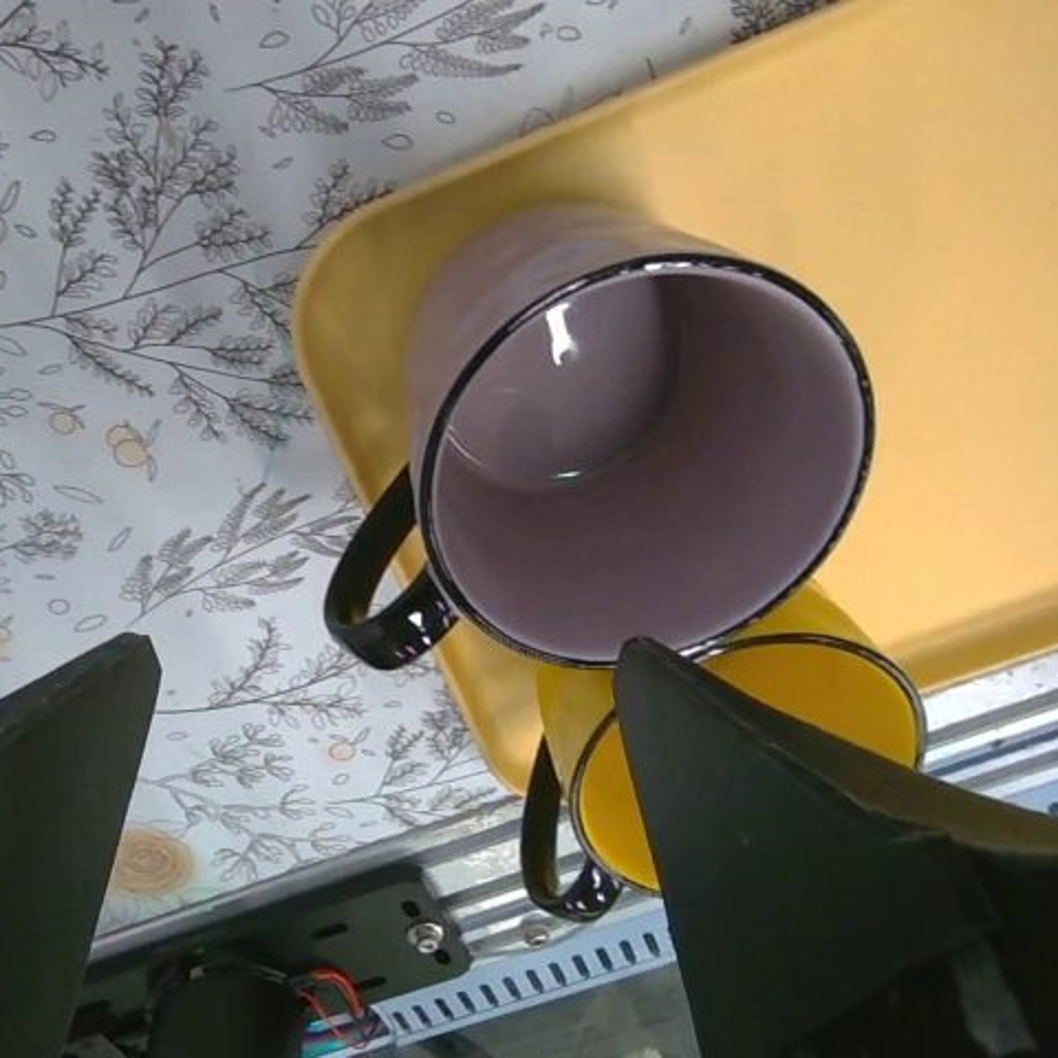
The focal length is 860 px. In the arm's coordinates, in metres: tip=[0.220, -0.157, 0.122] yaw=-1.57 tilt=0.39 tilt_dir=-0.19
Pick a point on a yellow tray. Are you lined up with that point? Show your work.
Yellow tray: at (900, 153)
Where the gripper would land: (360, 429)
Gap right in the image ≈ 0.142 m
Gap up in the image ≈ 0.072 m
Image right, in the arm's axes = (cos(yaw), sin(yaw)) = (cos(-1.57), sin(-1.57)) = (0.001, -1.000)
Image up, in the arm's axes = (-sin(yaw), cos(yaw)) = (1.000, 0.001)
Move = gap right · image right + gap up · image up = 0.142 · (0.001, -1.000) + 0.072 · (1.000, 0.001) = (0.072, -0.142) m
Target = tip + move = (0.220, -0.157) + (0.072, -0.142) = (0.292, -0.299) m
Length of the move = √(0.072² + (-0.142)²) = 0.159 m
Lined up (within 0.02 m)? 0.159 ≥ 0.02, so no
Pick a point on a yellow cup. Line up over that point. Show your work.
Yellow cup: at (803, 660)
Where the gripper would land: (360, 429)
Gap right in the image ≈ 0.096 m
Gap up in the image ≈ -0.027 m
Image right, in the arm's axes = (cos(yaw), sin(yaw)) = (cos(-1.57), sin(-1.57)) = (0.001, -1.000)
Image up, in the arm's axes = (-sin(yaw), cos(yaw)) = (1.000, 0.001)
Move = gap right · image right + gap up · image up = 0.096 · (0.001, -1.000) + (-0.027) · (1.000, 0.001) = (-0.027, -0.096) m
Target = tip + move = (0.220, -0.157) + (-0.027, -0.096) = (0.193, -0.253) m
Length of the move = √((-0.027)² + (-0.096)²) = 0.100 m
Lined up to begin with (within 0.02 m)? 0.100 ≥ 0.02, so no
